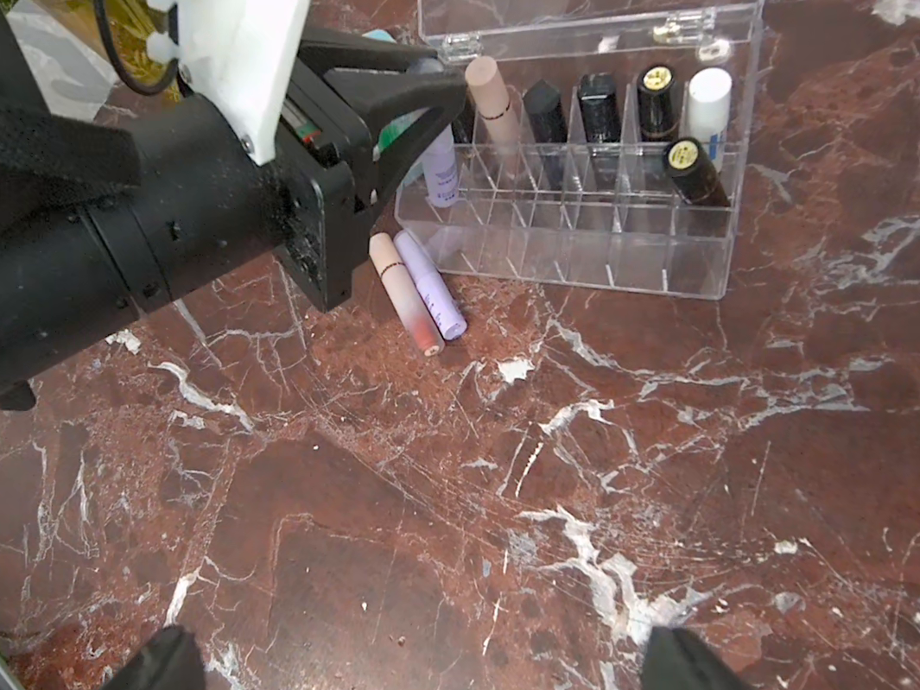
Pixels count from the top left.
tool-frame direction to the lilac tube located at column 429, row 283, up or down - Down.
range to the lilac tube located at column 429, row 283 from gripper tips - 11.6 inches.
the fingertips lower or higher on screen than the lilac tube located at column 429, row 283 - Lower.
